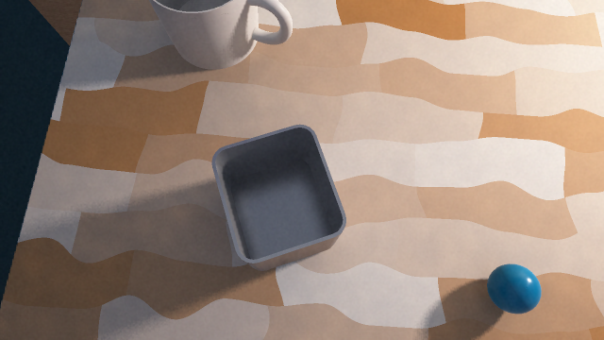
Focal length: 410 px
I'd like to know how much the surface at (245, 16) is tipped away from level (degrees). 88 degrees
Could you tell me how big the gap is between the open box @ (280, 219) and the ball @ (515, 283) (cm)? 11 cm
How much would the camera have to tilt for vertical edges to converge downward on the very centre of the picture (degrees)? 18 degrees
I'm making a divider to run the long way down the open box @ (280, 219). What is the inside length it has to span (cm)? 7 cm
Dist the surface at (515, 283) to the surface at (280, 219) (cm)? 17 cm
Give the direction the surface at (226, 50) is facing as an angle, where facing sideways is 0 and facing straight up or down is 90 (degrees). 3 degrees
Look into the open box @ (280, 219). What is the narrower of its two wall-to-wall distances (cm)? 6 cm
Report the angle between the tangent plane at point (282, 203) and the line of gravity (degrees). 90 degrees
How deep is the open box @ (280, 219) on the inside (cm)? 6 cm
